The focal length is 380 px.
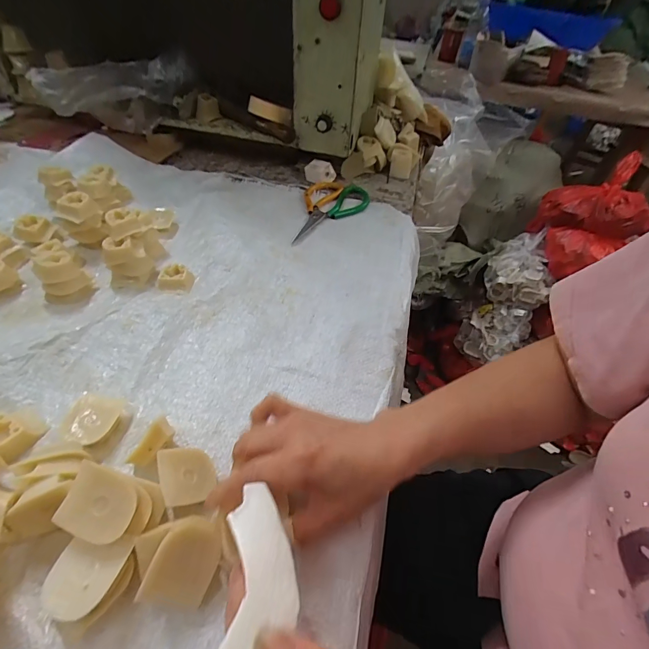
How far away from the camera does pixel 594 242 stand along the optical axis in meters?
1.06

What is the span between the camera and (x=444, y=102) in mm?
1186

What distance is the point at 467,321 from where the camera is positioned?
1186 mm

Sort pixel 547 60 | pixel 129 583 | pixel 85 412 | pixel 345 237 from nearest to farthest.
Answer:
1. pixel 129 583
2. pixel 85 412
3. pixel 345 237
4. pixel 547 60

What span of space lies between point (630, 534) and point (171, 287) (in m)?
0.44

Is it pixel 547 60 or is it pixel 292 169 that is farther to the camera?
pixel 547 60

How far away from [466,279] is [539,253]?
223 millimetres

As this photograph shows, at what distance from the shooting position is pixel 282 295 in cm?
45.4

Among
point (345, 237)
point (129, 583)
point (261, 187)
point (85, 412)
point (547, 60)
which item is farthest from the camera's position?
point (547, 60)

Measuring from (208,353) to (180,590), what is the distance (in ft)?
0.67

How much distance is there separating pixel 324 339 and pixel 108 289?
0.26 metres

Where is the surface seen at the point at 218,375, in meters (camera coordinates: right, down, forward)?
(-0.102, 0.049, 0.369)

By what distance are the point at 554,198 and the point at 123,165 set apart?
115.6 cm

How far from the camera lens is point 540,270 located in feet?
3.69

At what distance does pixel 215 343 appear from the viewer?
0.40 meters

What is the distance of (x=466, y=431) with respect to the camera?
0.28 meters

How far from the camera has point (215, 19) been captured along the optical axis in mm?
631

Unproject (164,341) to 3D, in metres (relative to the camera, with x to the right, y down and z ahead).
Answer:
(-0.163, 0.018, 0.389)

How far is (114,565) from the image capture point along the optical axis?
22.8 cm

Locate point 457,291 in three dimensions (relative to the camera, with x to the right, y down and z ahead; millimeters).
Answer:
(448, -109, 1283)

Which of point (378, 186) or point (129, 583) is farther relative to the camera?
point (378, 186)

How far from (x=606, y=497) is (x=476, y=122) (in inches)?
53.45
